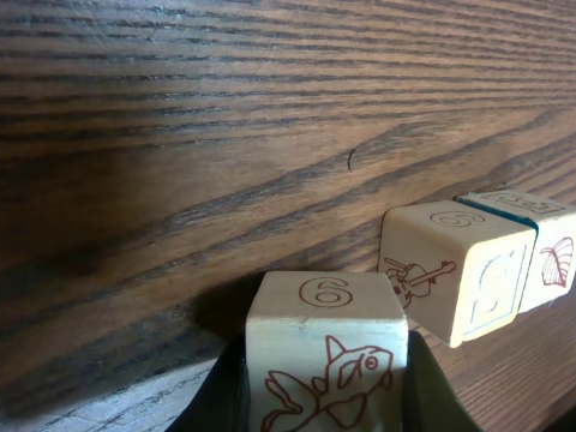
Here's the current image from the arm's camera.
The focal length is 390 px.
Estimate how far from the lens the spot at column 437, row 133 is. about 115 millimeters
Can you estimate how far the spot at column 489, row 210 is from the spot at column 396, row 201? about 29 millimeters
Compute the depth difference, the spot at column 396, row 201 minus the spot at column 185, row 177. about 31 millimeters
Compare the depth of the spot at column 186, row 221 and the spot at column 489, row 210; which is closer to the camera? the spot at column 186, row 221
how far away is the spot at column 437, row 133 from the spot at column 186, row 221 about 77 millimeters
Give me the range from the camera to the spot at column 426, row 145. about 114 millimeters
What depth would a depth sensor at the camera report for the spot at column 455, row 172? about 124 millimeters
